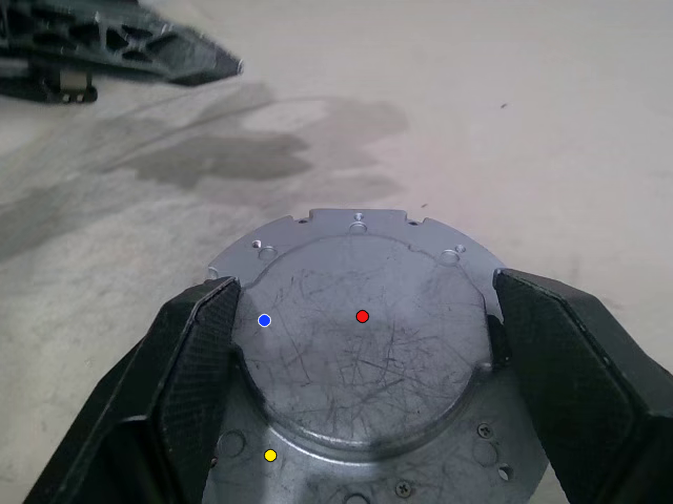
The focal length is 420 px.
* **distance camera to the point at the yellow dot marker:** 8 centimetres
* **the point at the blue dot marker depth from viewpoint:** 10 centimetres
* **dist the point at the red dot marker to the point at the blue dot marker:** 2 centimetres
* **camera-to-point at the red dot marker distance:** 10 centimetres
